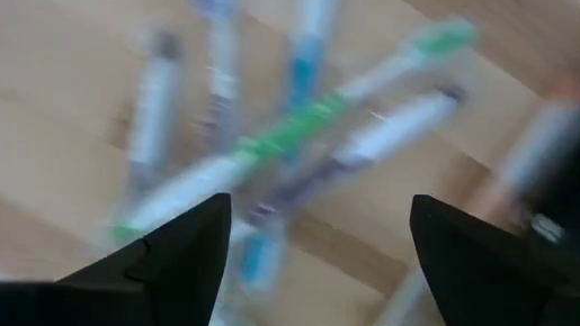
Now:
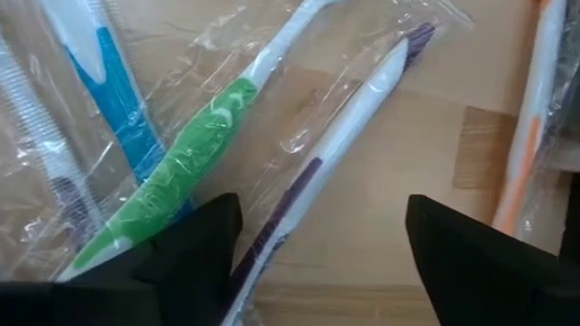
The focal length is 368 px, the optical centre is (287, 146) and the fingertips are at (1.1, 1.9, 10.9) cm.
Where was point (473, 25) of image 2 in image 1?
[487, 98]
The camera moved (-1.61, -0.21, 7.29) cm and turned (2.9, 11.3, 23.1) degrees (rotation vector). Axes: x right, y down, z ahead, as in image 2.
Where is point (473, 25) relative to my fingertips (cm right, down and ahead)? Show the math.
In image 1: (487, 98)
Lens distortion: small
Without the rotation = (487, 98) rotated by (-2.9, -11.3, -23.1) degrees = (374, 65)
Parallax in x = 374 − 473 = -99 px
Pixels from centre = 374 − 287 = 87 px
Depth = (focal length × move right − pixels from centre × move ahead) ÷ parallax = (368 × (-1.61) − 87 × 7.29) ÷ (-99) = (-592.48 − 634.23) ÷ (-99) = -1226.71 ÷ (-99) = 12.4 cm
Right of the camera = (x − centre x) × depth ÷ focal length = (473 − 287) × 12.4 ÷ 368 = 6.3 cm
Down from the camera = (y − centre y) × depth ÷ focal length = (25 − 146) × 12.4 ÷ 368 = -4.1 cm
Offset = (right, down, depth) − fingertips = (6.3, -4.1, 12.4) − (1.1, 1.9, 10.9) = (5.2, -6.0, 1.5) cm
Between the fingers? no
